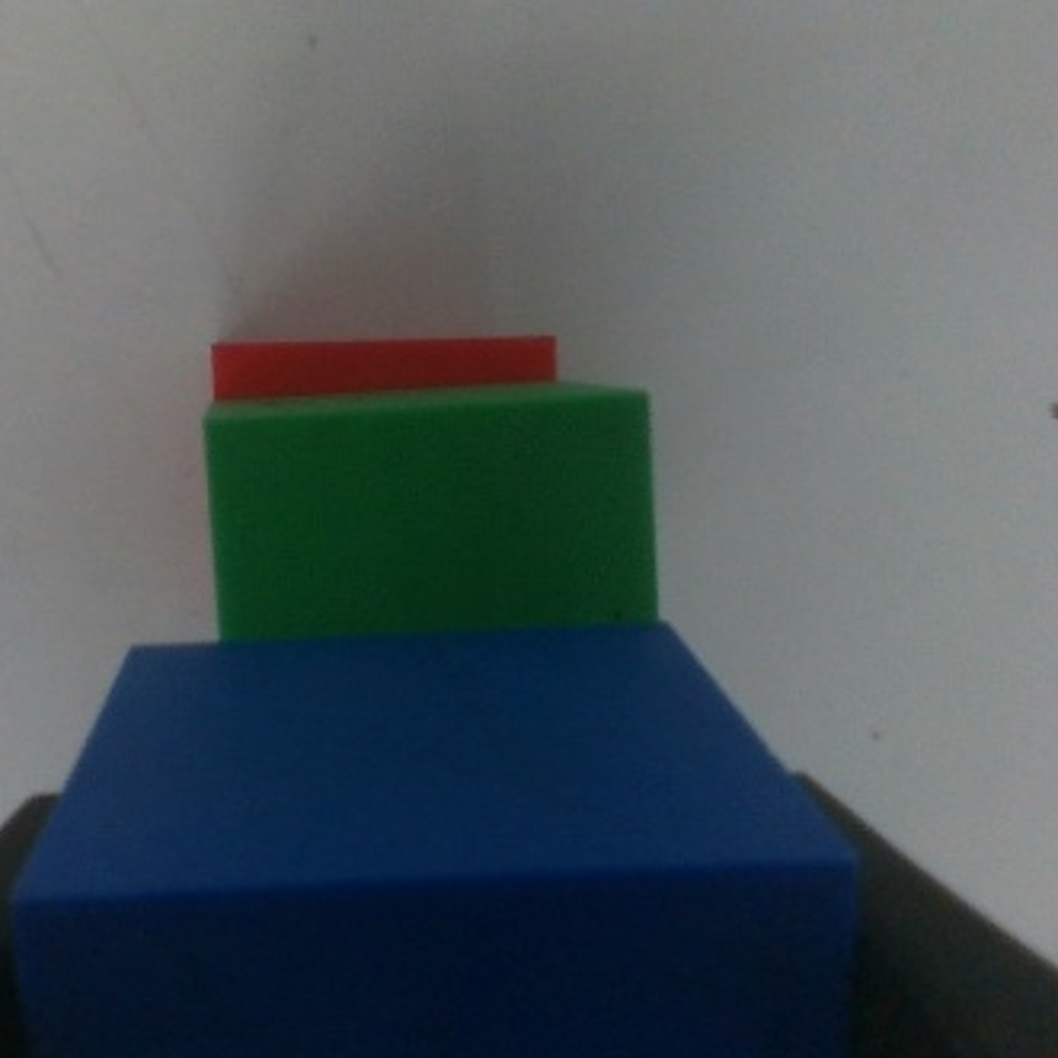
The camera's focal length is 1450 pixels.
How long is it, the green cube at (436, 509)?
A. 0.05m B. 0.02m
A

How far does the blue cube at (436, 864) lie from the point of view of this shot?
A. 0.10m B. 0.14m C. 0.06m
A

open gripper how much for the green cube at (436, 509)?
A. 0.03m B. 0.04m
A

distance from camera to the green cube at (436, 509)?
A. 0.08m B. 0.16m
B

In the actual world, the green cube at (436, 509) is how far from the blue cube at (436, 864)?
A. 0.03m B. 0.05m C. 0.07m
C

